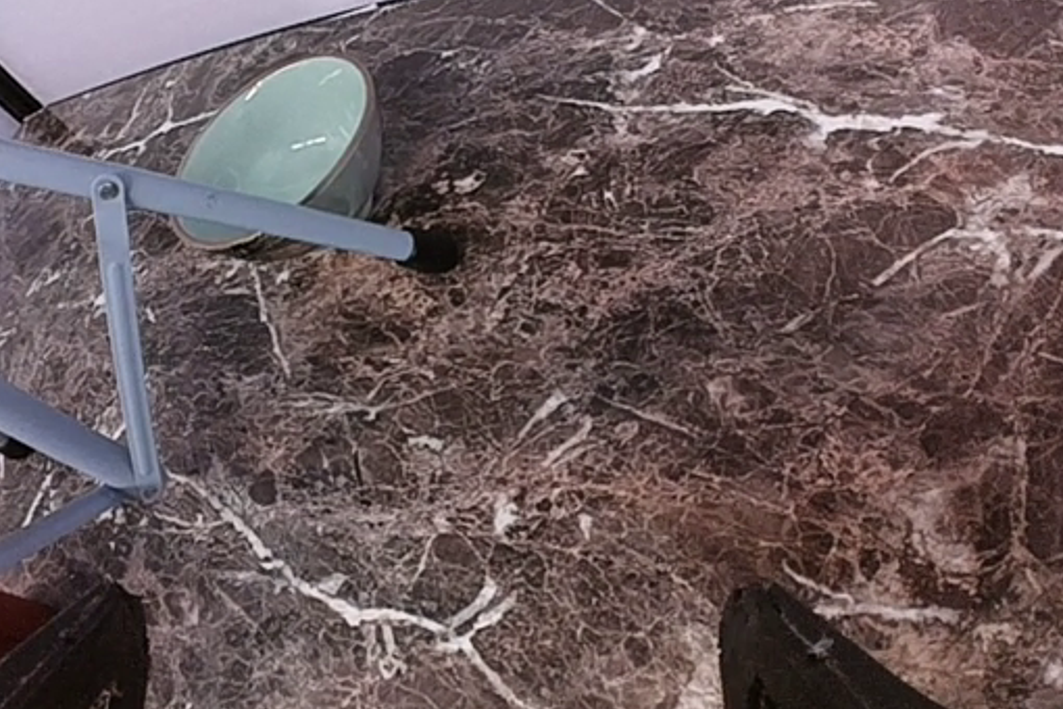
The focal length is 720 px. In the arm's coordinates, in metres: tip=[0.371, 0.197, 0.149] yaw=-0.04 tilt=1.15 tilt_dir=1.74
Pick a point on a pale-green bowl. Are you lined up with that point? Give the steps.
Pale-green bowl: at (294, 140)
Where the gripper would land if lowered straight down: (628, 680)
Offset right in the image ≈ -0.130 m
Offset up in the image ≈ 0.268 m
Image right, in the arm's axes = (cos(yaw), sin(yaw)) = (cos(-0.04), sin(-0.04)) = (0.999, -0.040)
Image up, in the arm's axes = (-sin(yaw), cos(yaw)) = (0.040, 0.999)
Move = offset right * image right + offset up * image up = -0.130 * (0.999, -0.040) + 0.268 * (0.040, 0.999) = (-0.119, 0.273) m
Target = tip + move = (0.371, 0.197) + (-0.119, 0.273) = (0.252, 0.470) m
Distance to move = sqrt((-0.119)^2 + 0.273^2) = 0.298 m
Lined up (within 0.02 m)? 0.298 >= 0.02, so no
